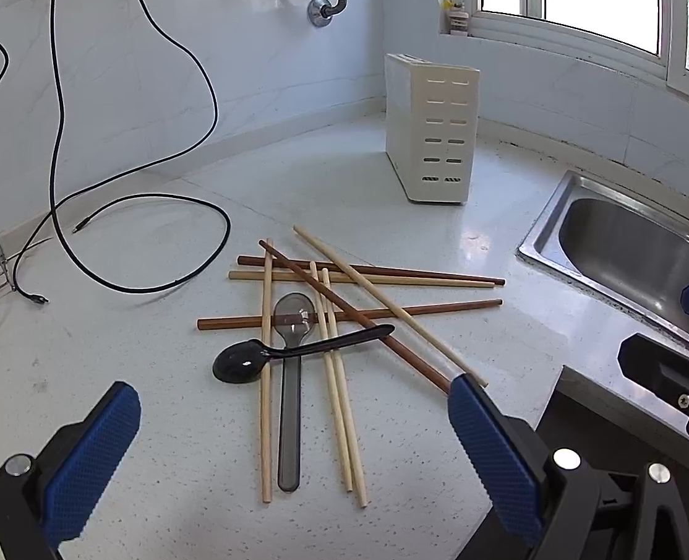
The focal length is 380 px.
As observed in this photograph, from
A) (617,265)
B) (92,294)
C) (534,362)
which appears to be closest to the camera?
(534,362)

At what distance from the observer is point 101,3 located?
32.3 cm

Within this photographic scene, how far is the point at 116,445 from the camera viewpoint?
0.271ft

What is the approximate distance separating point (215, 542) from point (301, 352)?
137 millimetres

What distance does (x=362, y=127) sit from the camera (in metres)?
0.743

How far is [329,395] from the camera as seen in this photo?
0.773ft

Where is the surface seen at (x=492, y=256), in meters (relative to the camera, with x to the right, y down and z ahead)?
(0.152, -0.024, 0.370)

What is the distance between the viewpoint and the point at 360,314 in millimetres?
279

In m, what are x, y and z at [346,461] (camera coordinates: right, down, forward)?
(0.003, 0.101, 0.197)

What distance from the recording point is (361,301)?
312 mm

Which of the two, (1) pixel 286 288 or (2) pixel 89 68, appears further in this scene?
(2) pixel 89 68

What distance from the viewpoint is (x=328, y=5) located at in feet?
1.973

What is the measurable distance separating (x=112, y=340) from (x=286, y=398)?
0.159 meters

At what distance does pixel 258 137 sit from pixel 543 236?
1.615 feet

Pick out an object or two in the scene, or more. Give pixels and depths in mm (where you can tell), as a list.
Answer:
- steel sink [636, 249]
- white slotted utensil holder [432, 131]: 398 mm
- black spoon [295, 351]: 253 mm
- grey translucent spoon [291, 391]: 236 mm

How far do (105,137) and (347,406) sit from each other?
0.475 metres

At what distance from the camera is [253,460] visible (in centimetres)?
19.9

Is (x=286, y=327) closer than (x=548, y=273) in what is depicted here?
Yes
